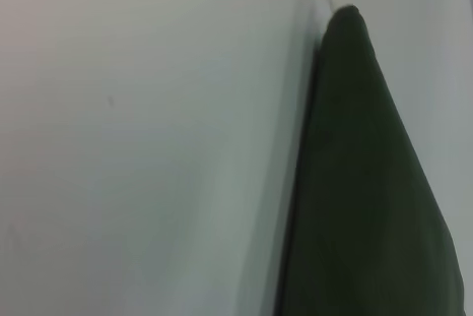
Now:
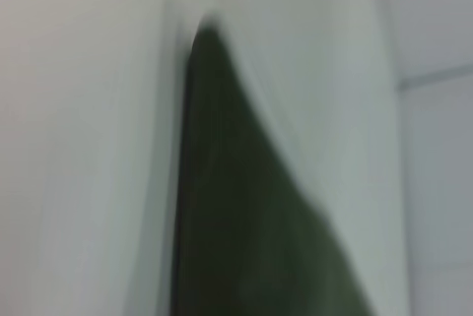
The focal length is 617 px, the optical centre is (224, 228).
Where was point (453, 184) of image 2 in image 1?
out of view
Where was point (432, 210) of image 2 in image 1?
out of view
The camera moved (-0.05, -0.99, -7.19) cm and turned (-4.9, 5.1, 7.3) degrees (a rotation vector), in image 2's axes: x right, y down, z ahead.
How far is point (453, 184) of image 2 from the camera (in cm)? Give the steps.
Same point in image 1: out of view, so can't triangulate
Depth ≈ 105.6 cm
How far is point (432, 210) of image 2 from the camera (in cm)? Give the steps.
Same point in image 1: out of view, so can't triangulate
Depth ≈ 105.3 cm
